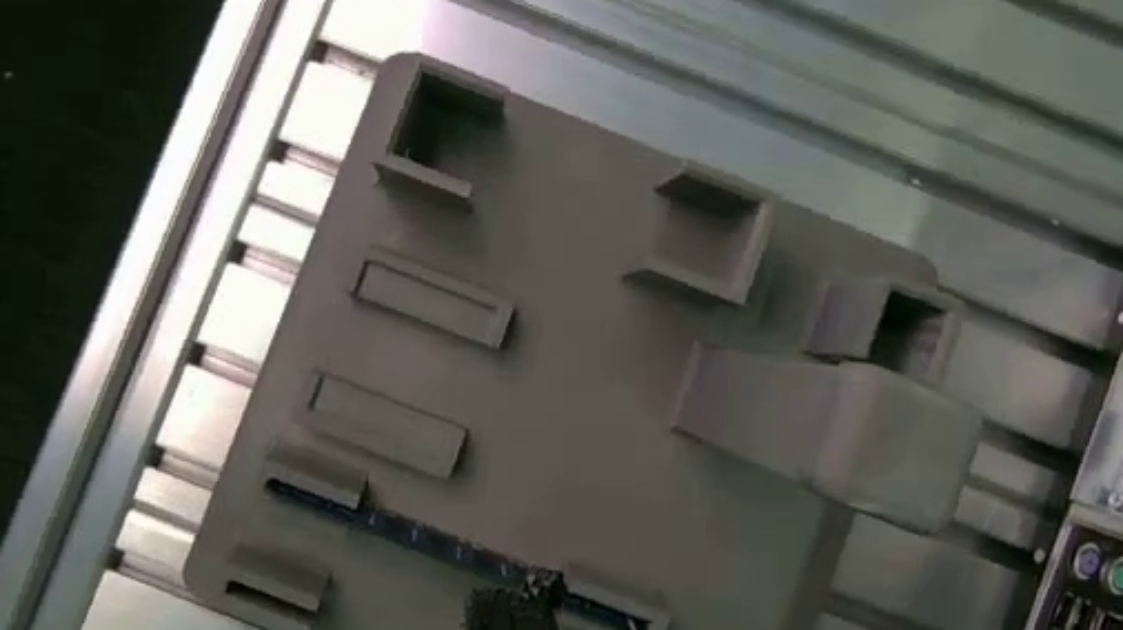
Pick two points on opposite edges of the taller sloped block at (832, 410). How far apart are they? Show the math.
True span ≈ 2.7 cm
Endpoints: (802, 482), (853, 364)
Span in pixels = √((853 − 802)² + (482 − 364)²) = 129 px
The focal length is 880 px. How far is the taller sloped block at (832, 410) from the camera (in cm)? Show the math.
Depth = focal length × true span ÷ span in pixels = 880 × 2.7 ÷ 129 = 18.4 cm
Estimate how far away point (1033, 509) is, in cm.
32.2
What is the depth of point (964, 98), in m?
0.326
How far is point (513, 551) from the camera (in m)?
0.310
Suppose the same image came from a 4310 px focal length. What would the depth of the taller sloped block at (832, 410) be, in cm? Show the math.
Depth = focal length × true span ÷ span in pixels = 4310 × 2.7 ÷ 129 = 90.2 cm
